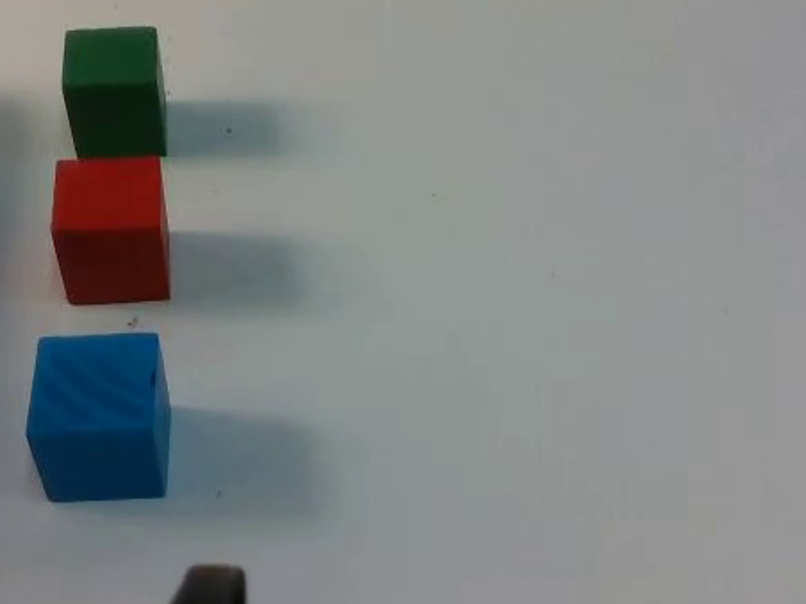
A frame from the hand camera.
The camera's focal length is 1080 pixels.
### Assuming the camera doesn't move, which way should the red cube near (107, 214) be pushed sideways so it sits in the horizontal centre of the image?
right

### The blue cube near (100, 398) is the goal: which vertical direction on screen gets the red cube near (107, 214) there?
down

### Does the red cube near (107, 214) have a width larger than 2 centimeters? Write 1 for yes and 0 for no.
1

